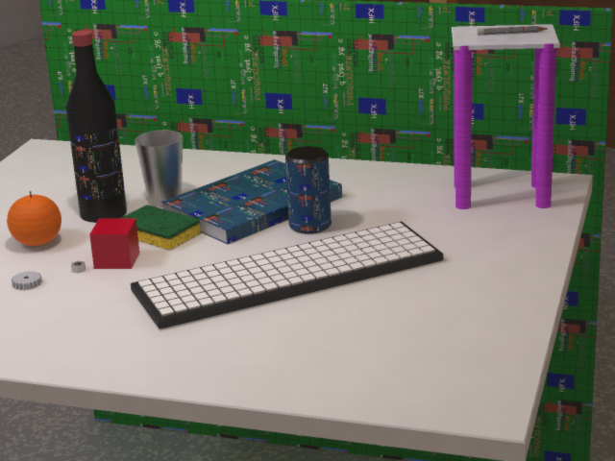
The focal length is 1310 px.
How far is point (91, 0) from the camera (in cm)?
244.2
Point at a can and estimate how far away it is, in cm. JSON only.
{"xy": [308, 189], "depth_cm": 197.9}
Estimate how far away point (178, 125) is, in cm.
249.9
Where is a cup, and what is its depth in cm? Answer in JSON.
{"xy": [160, 164], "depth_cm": 209.6}
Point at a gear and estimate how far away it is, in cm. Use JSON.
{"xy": [26, 280], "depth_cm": 188.7}
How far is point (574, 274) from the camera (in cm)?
239.3
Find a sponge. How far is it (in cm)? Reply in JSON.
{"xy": [163, 227], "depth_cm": 200.2}
